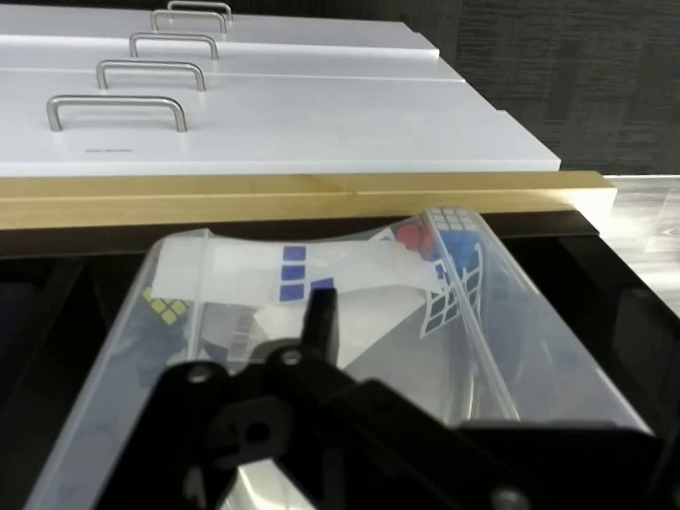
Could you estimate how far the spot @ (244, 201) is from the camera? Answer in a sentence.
The depth is 39 cm.
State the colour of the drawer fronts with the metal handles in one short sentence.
The drawer fronts are white.
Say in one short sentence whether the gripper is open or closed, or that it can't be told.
It can't be told clearly from this view whether the gripper is open or closed.
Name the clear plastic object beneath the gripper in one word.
Bin
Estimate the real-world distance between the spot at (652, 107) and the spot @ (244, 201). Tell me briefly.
Somewhere around 136 cm.
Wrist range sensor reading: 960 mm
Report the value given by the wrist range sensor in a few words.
960 mm
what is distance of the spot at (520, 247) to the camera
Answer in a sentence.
The depth is 40 cm.
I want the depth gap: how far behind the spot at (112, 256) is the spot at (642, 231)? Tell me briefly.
Just about 121 cm.
